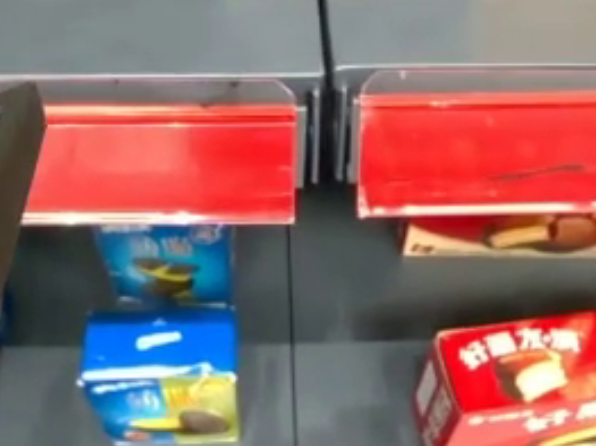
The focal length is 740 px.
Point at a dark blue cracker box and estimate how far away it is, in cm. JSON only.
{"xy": [159, 356], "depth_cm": 45.0}
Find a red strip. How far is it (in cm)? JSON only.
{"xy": [143, 164], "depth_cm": 22.8}
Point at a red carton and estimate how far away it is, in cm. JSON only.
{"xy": [547, 383], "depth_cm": 46.0}
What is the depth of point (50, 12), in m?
0.243
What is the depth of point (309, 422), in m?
0.546
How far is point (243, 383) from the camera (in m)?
0.564
